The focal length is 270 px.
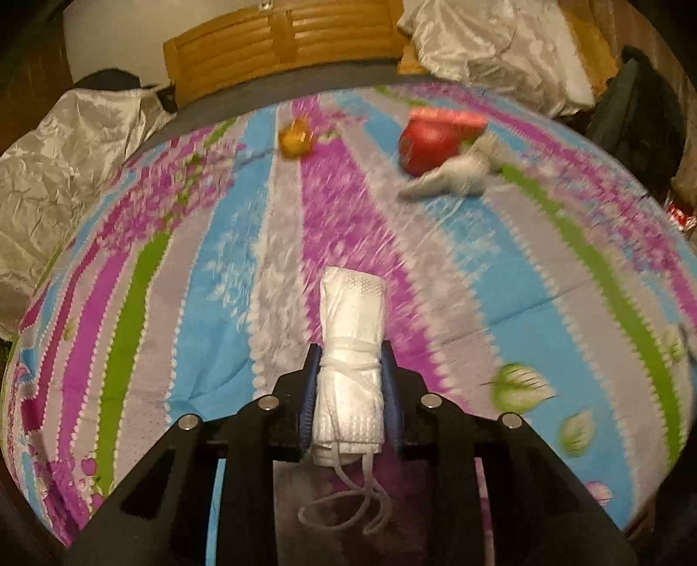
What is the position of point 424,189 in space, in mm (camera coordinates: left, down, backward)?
(-71, -95, -240)

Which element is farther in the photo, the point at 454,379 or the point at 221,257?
the point at 221,257

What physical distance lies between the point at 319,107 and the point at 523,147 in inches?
18.14

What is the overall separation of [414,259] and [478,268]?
5.0cm

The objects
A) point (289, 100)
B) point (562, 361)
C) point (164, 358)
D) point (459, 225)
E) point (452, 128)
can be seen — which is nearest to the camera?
point (562, 361)

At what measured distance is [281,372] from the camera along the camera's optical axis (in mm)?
148

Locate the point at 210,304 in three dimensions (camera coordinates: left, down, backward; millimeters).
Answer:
(110, 13, -187)

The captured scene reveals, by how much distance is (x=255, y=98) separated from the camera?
0.749 m

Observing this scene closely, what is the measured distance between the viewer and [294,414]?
2.83 inches

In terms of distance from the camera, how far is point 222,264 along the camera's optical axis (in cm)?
21.4

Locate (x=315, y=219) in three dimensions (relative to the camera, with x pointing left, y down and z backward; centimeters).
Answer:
(3.2, -6.3, -23.7)

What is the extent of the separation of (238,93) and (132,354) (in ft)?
4.073

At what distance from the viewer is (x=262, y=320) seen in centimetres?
17.1

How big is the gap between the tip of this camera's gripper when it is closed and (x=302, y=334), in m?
0.044

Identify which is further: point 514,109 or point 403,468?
point 514,109

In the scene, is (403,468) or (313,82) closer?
(403,468)

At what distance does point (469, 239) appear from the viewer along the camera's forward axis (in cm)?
20.5

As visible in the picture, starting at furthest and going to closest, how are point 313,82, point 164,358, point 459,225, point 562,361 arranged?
point 313,82
point 459,225
point 164,358
point 562,361

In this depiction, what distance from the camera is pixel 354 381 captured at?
92mm

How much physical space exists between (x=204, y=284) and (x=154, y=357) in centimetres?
7.6

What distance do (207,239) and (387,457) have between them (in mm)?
250

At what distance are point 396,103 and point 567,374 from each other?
0.621m

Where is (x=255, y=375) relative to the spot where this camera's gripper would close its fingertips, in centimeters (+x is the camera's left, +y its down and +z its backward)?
(5.8, 1.9, -1.8)

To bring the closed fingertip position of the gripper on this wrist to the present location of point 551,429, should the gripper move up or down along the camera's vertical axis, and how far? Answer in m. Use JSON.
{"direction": "down", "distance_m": 0.048}

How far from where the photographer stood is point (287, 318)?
6.67 inches

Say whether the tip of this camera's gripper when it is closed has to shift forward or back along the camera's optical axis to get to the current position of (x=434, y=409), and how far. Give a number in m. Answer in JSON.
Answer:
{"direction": "back", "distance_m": 0.061}

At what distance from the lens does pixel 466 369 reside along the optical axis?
0.470ft
